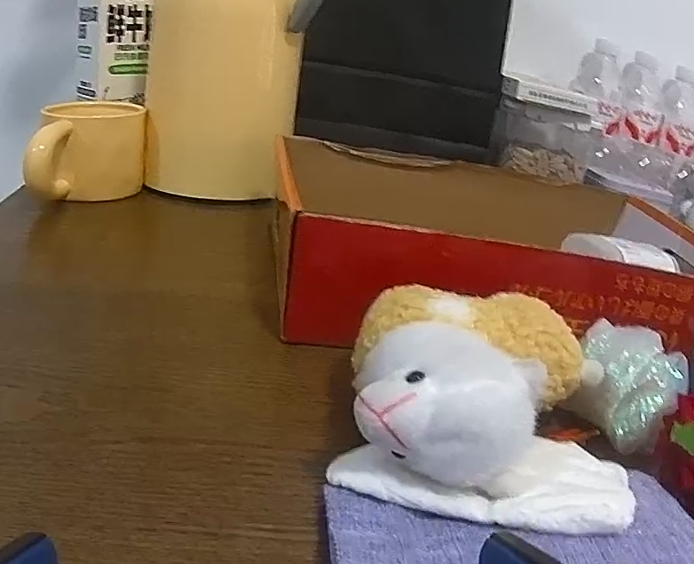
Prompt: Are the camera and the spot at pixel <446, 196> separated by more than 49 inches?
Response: no

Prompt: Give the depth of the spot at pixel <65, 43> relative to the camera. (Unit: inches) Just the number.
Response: 29.5

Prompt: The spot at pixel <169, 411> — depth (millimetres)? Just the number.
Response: 277

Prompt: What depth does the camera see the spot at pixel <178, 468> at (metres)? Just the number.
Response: 0.242

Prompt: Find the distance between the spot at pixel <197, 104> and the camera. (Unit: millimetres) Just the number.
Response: 545

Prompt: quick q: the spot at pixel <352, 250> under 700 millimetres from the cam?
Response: yes

